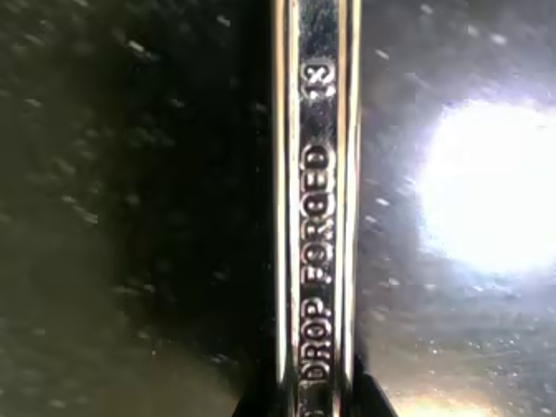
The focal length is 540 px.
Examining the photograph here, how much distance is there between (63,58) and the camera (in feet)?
0.259

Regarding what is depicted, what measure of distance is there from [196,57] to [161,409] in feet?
0.206

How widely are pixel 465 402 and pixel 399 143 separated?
5.2cm

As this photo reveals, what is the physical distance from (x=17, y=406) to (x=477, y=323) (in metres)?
0.085

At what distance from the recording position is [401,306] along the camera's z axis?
94mm

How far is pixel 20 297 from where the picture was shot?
0.299 feet

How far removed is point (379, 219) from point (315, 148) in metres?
0.017

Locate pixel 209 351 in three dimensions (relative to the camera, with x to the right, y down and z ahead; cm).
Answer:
(-1.2, 2.5, 9.5)

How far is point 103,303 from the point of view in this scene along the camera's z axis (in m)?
0.092

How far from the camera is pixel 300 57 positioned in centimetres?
7.7

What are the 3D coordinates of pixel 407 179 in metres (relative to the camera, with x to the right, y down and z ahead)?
(0.021, -0.005, 0.086)

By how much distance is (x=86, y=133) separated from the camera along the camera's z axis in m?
0.082

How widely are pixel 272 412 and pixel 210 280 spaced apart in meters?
0.024

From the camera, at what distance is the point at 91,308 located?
0.092 metres

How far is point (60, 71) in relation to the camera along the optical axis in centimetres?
8.0

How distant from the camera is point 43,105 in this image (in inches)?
3.19

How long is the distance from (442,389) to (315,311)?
0.107 ft

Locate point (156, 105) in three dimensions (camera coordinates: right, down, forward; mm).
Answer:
(-18, -15, 81)
